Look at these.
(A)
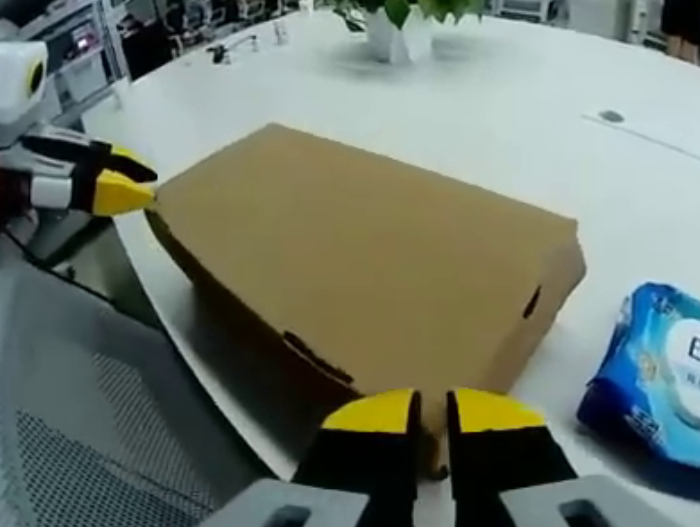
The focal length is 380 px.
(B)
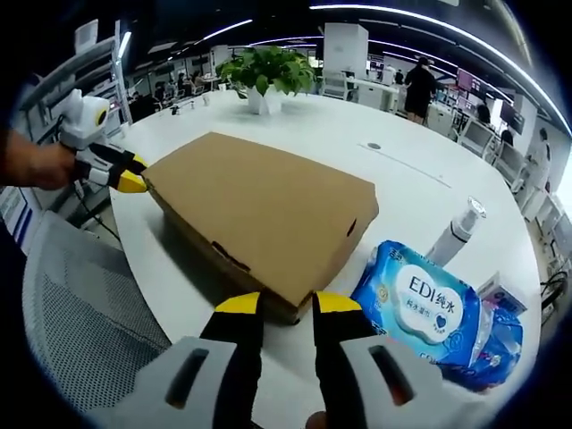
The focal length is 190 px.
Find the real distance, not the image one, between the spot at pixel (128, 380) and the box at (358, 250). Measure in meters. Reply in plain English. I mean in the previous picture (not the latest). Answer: I'd say 0.224 m.
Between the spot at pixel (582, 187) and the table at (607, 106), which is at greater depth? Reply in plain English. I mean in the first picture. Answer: The table at (607, 106) lies farther out.
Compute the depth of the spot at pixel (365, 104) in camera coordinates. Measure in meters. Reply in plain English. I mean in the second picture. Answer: That's 2.575 m.
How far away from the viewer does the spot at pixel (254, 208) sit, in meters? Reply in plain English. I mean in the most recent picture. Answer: Roughly 0.158 m from the viewpoint.
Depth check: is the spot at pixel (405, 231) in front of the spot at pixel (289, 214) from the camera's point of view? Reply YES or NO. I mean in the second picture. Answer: NO
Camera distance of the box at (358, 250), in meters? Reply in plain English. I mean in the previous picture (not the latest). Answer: Estimated at 0.198 m.
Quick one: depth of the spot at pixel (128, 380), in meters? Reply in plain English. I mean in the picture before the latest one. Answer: Estimated at 0.258 m.
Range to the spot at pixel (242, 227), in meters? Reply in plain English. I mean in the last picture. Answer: Its depth is about 0.143 m.
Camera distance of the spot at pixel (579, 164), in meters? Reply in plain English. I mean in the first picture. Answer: Depth: 0.370 m.
